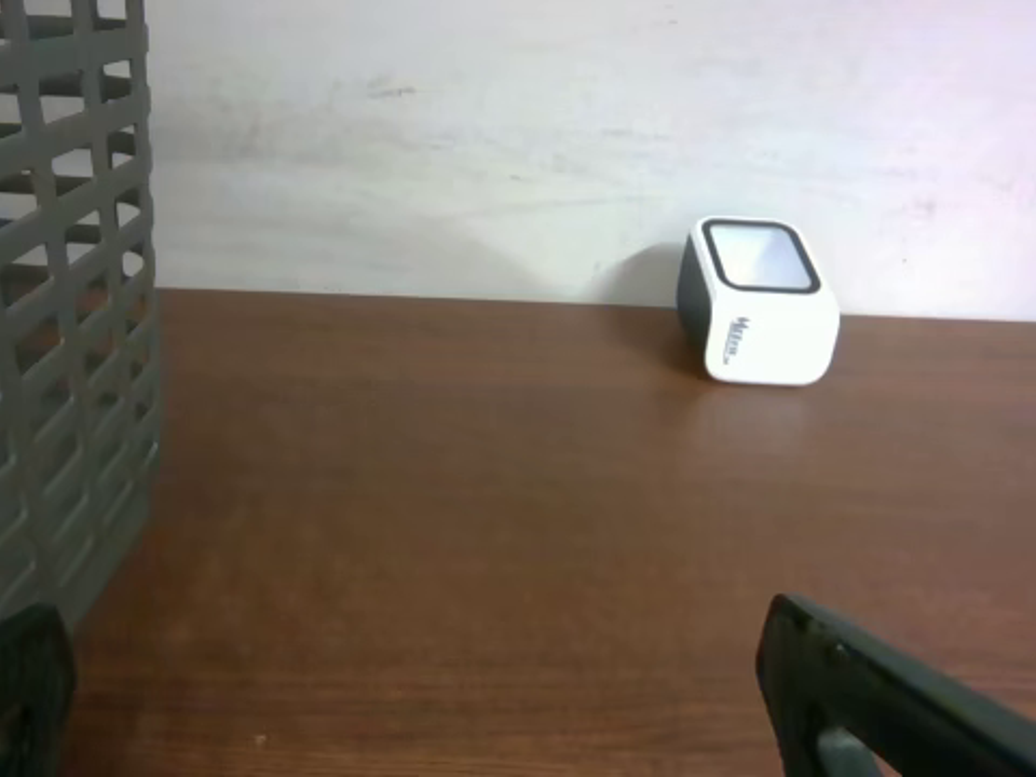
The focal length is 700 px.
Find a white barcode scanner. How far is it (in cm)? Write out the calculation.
Position in the image: (756, 303)
Edges: (676, 297), (836, 305)
Apparent size = sqrt((836 - 676)**2 + (305 - 297)**2) = 160 px
Physical size ~ 11.2 cm
Depth = focal length * physical size / apparent size = 700 * 11.2 / 160 = 49.0 cm
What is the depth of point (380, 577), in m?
0.336
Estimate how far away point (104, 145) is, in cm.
24.4
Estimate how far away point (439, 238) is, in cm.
60.6
